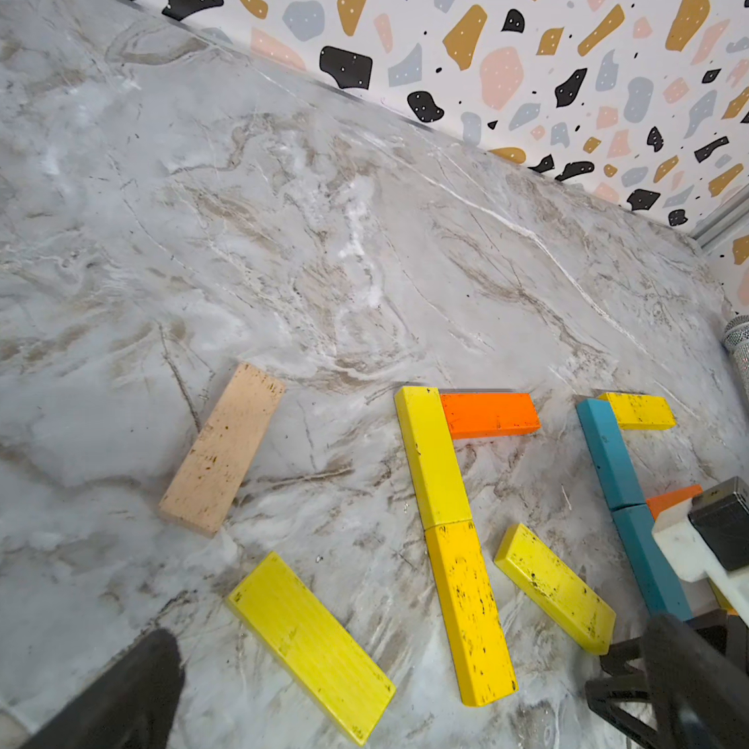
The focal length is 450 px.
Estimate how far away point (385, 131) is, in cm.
45.2
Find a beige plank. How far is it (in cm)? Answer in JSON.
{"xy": [201, 491], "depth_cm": 21.8}
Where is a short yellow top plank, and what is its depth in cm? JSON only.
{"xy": [272, 601], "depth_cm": 21.4}
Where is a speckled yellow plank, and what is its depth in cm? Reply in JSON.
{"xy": [471, 613], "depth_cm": 25.5}
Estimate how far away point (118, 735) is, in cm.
7.5
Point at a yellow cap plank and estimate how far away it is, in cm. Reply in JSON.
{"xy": [642, 411], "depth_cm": 42.2}
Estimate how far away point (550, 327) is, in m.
0.438
